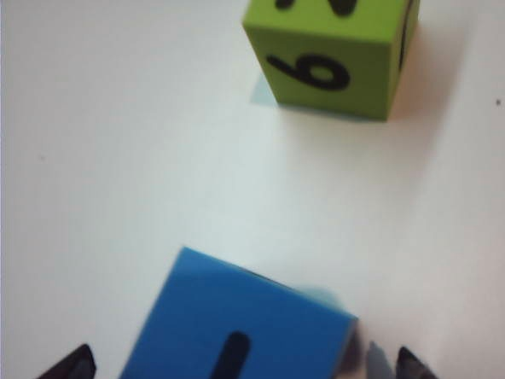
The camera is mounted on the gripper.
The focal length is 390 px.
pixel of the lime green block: <327, 50>
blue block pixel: <235, 346>
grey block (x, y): not in this picture
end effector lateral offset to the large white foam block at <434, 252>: not visible
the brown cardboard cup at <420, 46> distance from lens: brown cardboard cup not found
